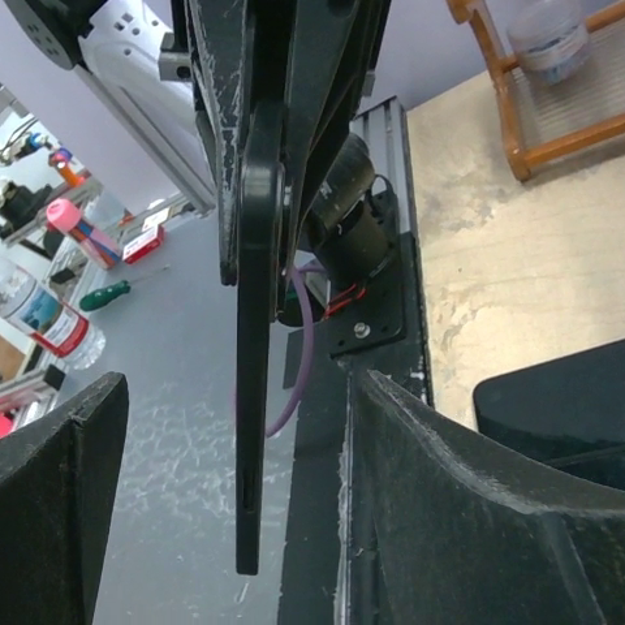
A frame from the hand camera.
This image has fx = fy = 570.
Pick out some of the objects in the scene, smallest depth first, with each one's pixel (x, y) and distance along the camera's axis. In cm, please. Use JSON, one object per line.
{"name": "clear plastic container", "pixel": [550, 39], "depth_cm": 49.0}
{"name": "pink bottle", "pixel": [63, 215], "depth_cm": 82.9}
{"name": "green screwdriver", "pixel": [99, 298], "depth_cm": 84.1}
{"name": "red box", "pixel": [151, 238], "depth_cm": 86.4}

